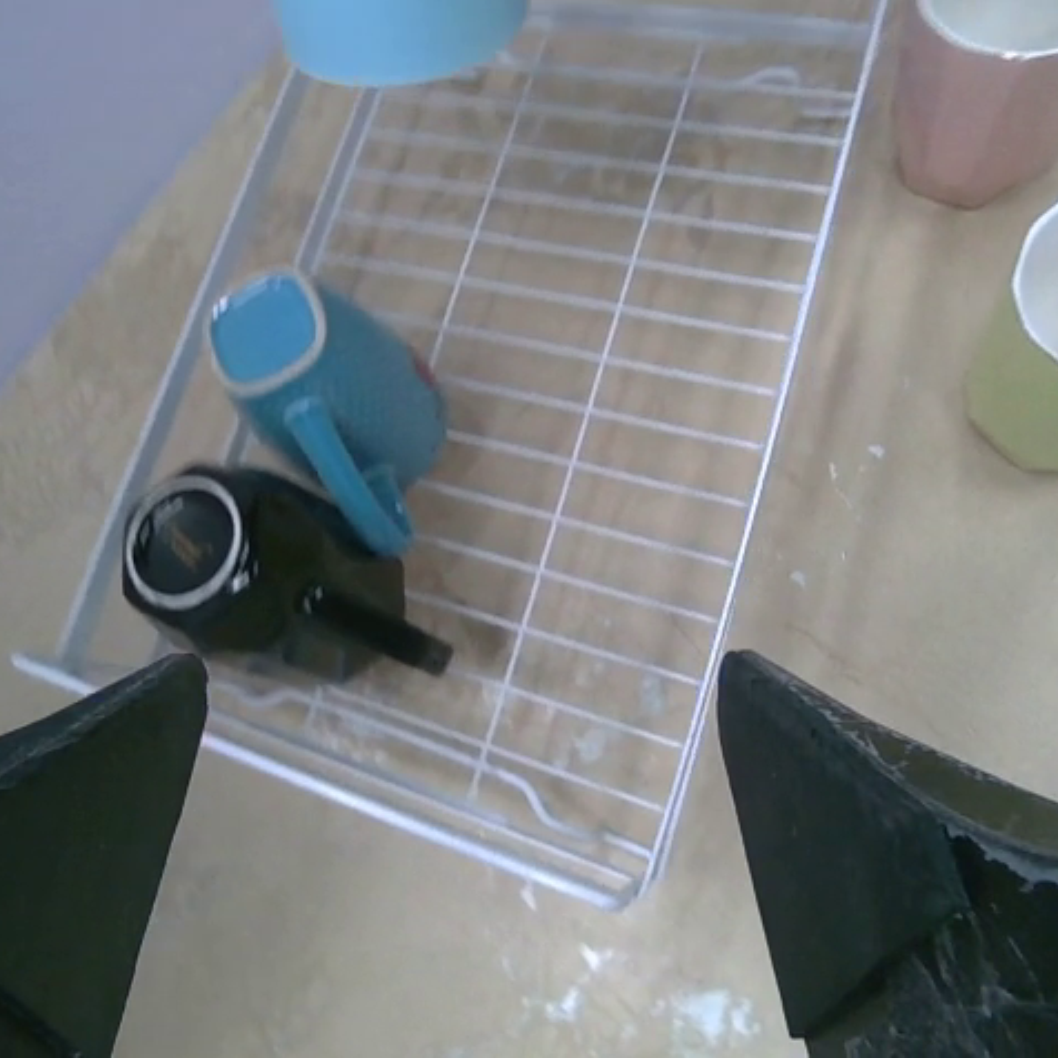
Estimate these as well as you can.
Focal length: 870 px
Q1. Moving the light blue cup at (325, 381) which way, right or left, would make it less off-centre in the picture?
(1) right
(2) left
A1. (1)

Q2. Scanning this image right to left, as in Arabic, would you reach the black mug at (245, 567) before or after the centre?
(1) before
(2) after
A2. (2)

Q3. To drop the light blue cup at (325, 381) out of the shot soonest, which way should the camera pan, left or right?
(1) left
(2) right
A3. (2)

Q4. To drag a selection box from the center of the black mug at (245, 567) to the center of the light blue cup at (325, 381) in top-origin pixel coordinates, would the y displacement be negative or positive?
(1) negative
(2) positive
A4. (1)

Q5. Is it true that the black mug at (245, 567) is anywhere but the right half of the image?
(1) no
(2) yes
A5. (2)

